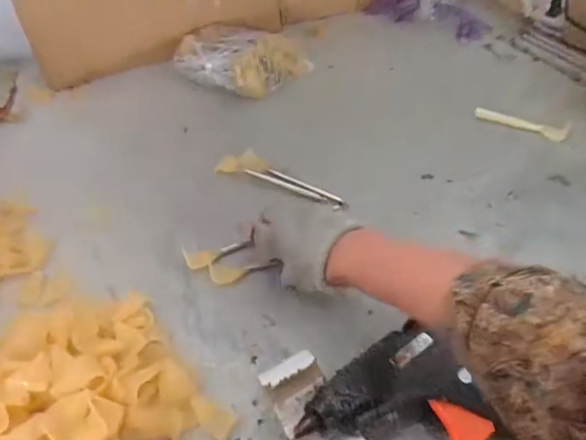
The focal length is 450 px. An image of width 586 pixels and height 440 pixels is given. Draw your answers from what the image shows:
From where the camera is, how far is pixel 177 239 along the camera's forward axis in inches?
22.02

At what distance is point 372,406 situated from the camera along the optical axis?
35.2 centimetres

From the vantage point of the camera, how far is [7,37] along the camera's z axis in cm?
86.2

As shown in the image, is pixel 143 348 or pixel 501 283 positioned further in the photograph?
pixel 143 348

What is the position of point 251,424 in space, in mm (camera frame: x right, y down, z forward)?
(-37, 178, 391)

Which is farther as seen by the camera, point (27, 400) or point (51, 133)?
point (51, 133)

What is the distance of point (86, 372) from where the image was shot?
393mm

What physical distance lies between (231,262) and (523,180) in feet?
1.261

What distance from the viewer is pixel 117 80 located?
830 millimetres

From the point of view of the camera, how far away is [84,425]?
36.7 cm

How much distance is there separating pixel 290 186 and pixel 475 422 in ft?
1.078

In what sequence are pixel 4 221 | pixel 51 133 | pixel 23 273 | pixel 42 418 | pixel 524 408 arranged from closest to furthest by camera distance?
pixel 524 408
pixel 42 418
pixel 23 273
pixel 4 221
pixel 51 133

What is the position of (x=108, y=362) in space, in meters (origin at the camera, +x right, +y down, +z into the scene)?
(-0.170, 0.131, 0.406)

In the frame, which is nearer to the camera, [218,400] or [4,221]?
[218,400]

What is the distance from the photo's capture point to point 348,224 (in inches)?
16.28

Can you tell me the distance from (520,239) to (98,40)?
74.8 cm

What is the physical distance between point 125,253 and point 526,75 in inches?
27.62

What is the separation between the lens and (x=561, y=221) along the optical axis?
0.541 metres

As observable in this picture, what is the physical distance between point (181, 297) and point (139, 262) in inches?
3.54

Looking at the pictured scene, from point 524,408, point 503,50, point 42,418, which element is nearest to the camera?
point 524,408

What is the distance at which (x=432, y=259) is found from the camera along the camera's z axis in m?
0.352

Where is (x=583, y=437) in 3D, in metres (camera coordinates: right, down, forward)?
(0.161, 0.121, 0.258)

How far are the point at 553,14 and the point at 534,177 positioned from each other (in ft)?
1.344
